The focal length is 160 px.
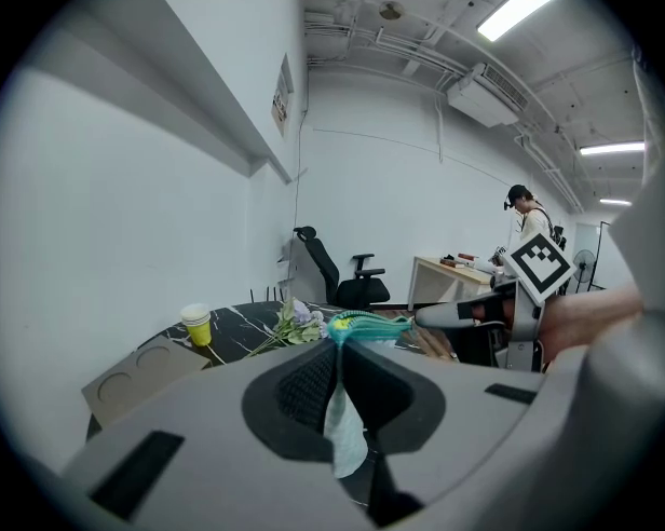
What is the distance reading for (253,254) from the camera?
103.9cm

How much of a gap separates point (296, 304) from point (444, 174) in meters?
2.350

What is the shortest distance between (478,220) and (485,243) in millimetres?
398

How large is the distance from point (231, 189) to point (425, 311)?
0.971m

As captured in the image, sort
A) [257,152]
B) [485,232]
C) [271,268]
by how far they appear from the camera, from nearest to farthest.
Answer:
[257,152] < [271,268] < [485,232]

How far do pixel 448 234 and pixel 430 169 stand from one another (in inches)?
34.50

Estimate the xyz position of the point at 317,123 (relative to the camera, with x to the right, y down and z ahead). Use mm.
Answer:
(-169, -1582, 1458)

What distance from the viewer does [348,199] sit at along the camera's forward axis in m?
1.684

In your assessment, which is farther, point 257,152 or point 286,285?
point 286,285

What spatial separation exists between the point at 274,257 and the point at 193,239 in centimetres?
85.6

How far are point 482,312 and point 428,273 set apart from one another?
84.33 inches

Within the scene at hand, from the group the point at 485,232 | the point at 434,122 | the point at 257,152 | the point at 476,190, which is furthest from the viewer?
the point at 485,232

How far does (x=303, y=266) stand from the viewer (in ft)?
5.903

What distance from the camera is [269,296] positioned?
110.3 centimetres

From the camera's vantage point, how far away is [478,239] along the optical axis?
75.93 inches

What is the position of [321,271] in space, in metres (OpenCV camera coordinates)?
(-0.104, 0.055, 1.490)

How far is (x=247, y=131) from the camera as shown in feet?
1.911

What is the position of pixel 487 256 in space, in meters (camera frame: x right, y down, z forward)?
(2.477, -0.126, 2.015)

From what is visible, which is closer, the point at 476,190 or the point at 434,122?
the point at 434,122

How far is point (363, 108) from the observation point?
1428 mm

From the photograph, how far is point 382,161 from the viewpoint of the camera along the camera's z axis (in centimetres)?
160.4

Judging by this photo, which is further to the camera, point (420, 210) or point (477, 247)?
point (477, 247)

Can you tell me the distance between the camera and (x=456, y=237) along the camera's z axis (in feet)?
6.226
